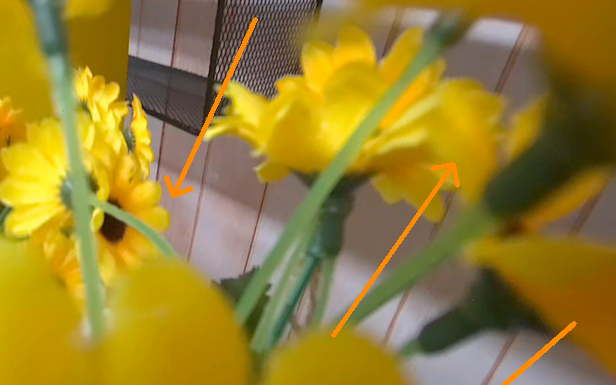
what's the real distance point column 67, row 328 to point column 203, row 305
0.015 m.
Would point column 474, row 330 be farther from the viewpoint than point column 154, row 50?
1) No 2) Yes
1
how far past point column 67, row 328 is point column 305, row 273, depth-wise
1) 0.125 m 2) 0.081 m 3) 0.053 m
3
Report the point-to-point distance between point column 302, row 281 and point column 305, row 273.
0.002 m.
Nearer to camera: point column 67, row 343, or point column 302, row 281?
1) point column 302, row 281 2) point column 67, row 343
2
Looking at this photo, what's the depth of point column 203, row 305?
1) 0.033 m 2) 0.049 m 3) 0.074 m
2
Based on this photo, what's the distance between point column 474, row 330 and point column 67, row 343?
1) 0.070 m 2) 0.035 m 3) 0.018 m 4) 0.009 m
1
